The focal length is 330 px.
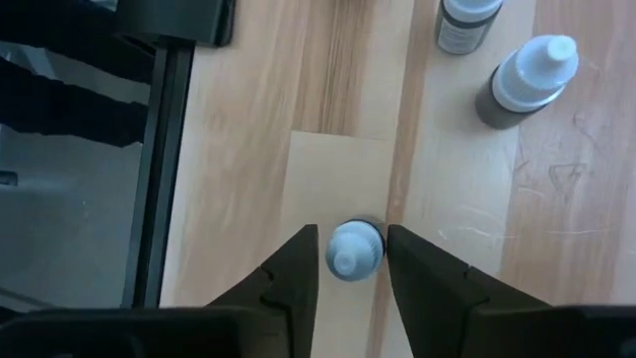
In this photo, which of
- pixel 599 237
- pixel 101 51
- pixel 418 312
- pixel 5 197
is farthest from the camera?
pixel 5 197

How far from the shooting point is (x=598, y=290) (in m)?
0.112

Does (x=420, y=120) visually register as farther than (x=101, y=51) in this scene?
No

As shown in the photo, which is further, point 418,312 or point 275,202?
point 275,202

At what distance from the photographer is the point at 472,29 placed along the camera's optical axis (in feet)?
0.345

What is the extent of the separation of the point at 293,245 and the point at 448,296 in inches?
1.58

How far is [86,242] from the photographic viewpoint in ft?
4.058

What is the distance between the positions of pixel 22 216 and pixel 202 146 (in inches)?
64.81

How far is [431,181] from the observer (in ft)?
0.418

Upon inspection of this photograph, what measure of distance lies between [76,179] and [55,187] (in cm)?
11.4

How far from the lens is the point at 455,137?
12.6 cm

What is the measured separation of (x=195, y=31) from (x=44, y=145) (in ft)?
5.138

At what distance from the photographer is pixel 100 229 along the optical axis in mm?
1220

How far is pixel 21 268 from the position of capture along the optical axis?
1.324 meters

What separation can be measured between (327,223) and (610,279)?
0.102 metres

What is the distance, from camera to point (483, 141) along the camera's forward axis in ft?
0.404

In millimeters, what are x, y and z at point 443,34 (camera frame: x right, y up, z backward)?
(45, 52, -117)

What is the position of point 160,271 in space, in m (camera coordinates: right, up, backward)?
(-0.075, -0.044, -0.157)

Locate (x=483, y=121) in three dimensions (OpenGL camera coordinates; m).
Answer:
(0.062, 0.022, -0.123)

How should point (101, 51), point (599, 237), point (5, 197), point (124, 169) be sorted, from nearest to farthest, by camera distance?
point (599, 237), point (101, 51), point (124, 169), point (5, 197)

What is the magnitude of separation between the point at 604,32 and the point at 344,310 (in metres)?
0.141

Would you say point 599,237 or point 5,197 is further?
point 5,197

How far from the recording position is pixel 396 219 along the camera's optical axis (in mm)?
130
